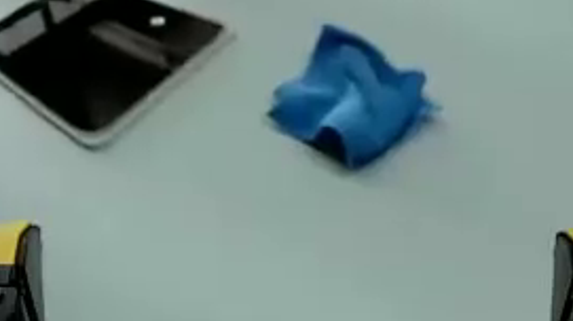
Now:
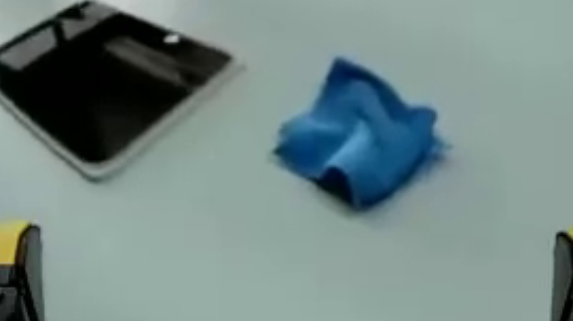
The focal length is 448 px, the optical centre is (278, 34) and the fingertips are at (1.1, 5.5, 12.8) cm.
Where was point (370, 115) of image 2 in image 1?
[360, 78]
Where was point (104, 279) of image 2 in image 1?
[103, 246]
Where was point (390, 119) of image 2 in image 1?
[379, 83]
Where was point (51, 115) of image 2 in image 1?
[45, 87]
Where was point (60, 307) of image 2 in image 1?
[58, 299]
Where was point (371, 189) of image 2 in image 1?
[364, 147]
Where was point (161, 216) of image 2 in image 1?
[157, 181]
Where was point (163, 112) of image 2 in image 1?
[156, 83]
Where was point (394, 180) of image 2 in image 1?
[386, 139]
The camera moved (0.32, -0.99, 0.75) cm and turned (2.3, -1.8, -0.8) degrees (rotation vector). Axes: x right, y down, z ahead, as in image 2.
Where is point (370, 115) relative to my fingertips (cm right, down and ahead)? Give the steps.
Match in image 1: (360, 78)
Lens distortion: small
With the camera's turn undone = (360, 78) rotated by (-2.3, 1.8, 0.8) degrees = (374, 98)
Parallax in y = 98 - 115 = -17 px
Pixels from centre = 98 - 34 = 64 px
Depth = (focal length × move down - pixels from centre × move ahead) / parallax = (448 × (-0.99) - 64 × 0.75) / (-17) = (-443.52 - 48) / (-17) = -491.52 / (-17) = 28.9 cm
Right of the camera ≈ 6.1 cm
Down from the camera ≈ 5.4 cm
Offset = (right, down, depth) - fingertips = (6.1, 5.4, 28.9) - (1.1, 5.5, 12.8) = (5.0, -0.1, 16.1) cm
Would the fingertips close on that exact spot? no
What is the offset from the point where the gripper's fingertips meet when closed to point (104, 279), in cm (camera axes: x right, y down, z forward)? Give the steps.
Match in image 1: (103, 246)
Lens distortion: too large to triangulate
Depth by eye ≈ 20.5 cm
Right of the camera ≈ -9.5 cm
Down from the camera ≈ 13.5 cm
Offset = (right, down, depth) - fingertips = (-9.5, 13.5, 20.5) - (1.1, 5.5, 12.8) = (-10.6, 8.0, 7.7) cm
Would the fingertips close on that exact spot? no
